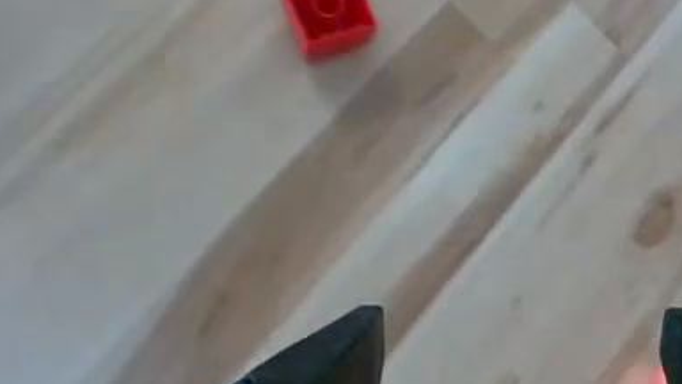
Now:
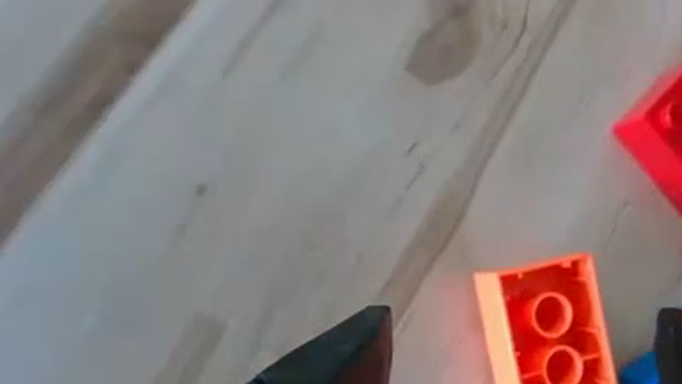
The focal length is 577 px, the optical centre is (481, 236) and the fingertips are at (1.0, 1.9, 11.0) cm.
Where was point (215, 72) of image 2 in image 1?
[531, 229]
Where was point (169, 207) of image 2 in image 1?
[497, 309]
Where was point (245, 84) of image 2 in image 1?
[545, 240]
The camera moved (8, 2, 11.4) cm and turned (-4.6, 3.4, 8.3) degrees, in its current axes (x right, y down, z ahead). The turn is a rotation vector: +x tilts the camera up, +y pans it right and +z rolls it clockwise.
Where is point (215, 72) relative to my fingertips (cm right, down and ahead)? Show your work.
Match in image 1: (531, 229)
Lens distortion: small
Without the rotation = (531, 229) rotated by (4.6, -3.4, -8.3) degrees = (492, 178)
Parallax in x = 492 - 215 = 277 px
Pixels from centre = 492 - 481 = 11 px
Depth = (focal length * move right - pixels from centre * move ahead) / parallax = (577 * 8 - 11 * 11.4) / 277 = (4616 - 125.4) / 277 = 4490.6 / 277 = 16.2 cm
Right of the camera = (x - centre x) * depth / focal length = (215 - 481) * 16.2 / 577 = -7.5 cm
Down from the camera = (y - centre y) * depth / focal length = (72 - 236) * 16.2 / 577 = -4.6 cm
From the fingertips = (right, down, depth) - fingertips = (-7.5, -4.6, 16.2) - (1.0, 1.9, 11.0) = (-8.5, -6.5, 5.2) cm
Is that point where the fingertips would close? no
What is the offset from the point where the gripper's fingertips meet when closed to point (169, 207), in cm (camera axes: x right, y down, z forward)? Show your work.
Match in image 1: (497, 309)
Lens distortion: small
Without the rotation = (497, 309) rotated by (4.6, -3.4, -8.3) degrees = (470, 262)
Parallax in x = 470 - 169 = 301 px
Pixels from centre = 470 - 481 = -11 px
Depth = (focal length * move right - pixels from centre * move ahead) / parallax = (577 * 8 - (-11) * 11.4) / 301 = (4616 - (-125.4)) / 301 = 4741.4 / 301 = 15.8 cm
Right of the camera = (x - centre x) * depth / focal length = (169 - 481) * 15.8 / 577 = -8.5 cm
Down from the camera = (y - centre y) * depth / focal length = (207 - 236) * 15.8 / 577 = -0.8 cm
From the fingertips = (right, down, depth) - fingertips = (-8.5, -0.8, 15.8) - (1.0, 1.9, 11.0) = (-9.5, -2.7, 4.8) cm
Is that point where the fingertips would close? no
